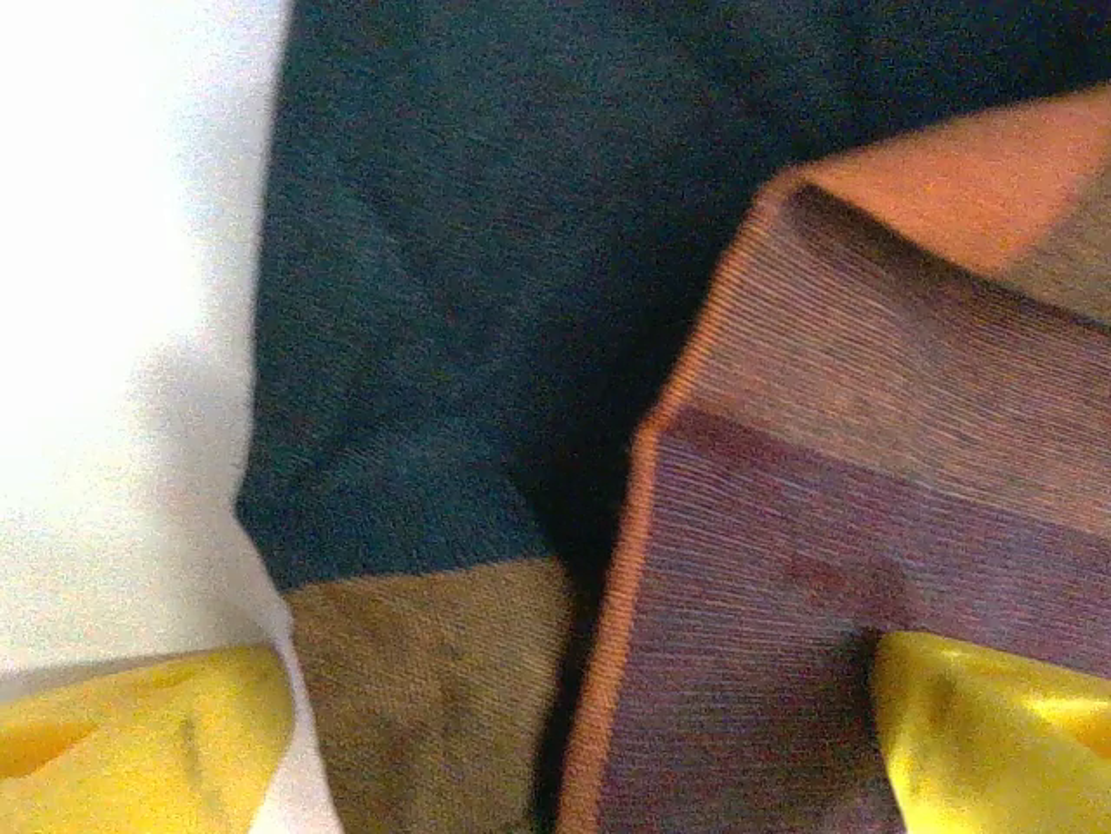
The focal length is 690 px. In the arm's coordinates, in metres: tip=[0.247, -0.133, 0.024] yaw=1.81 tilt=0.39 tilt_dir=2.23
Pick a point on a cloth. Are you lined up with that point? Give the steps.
Cloth: at (874, 452)
Where the gripper would land: (567, 670)
Gap right in the picture ≈ 0.036 m
Gap up in the picture ≈ 0.031 m
Picture right, in the arm's axes = (cos(yaw), sin(yaw)) = (cos(1.81), sin(1.81)) = (-0.237, 0.972)
Picture up, in the arm's axes = (-sin(yaw), cos(yaw)) = (-0.972, -0.237)
Move = gap right × picture right + gap up × picture up = 0.036 × (-0.237, 0.972) + 0.031 × (-0.972, -0.237) = (-0.039, 0.028) m
Target = tip + move = (0.247, -0.133) + (-0.039, 0.028) = (0.208, -0.105) m
Distance to move = √((-0.039)² + 0.028²) = 0.048 m
Lined up (within 0.02 m)? 0.048 ≥ 0.02, so no
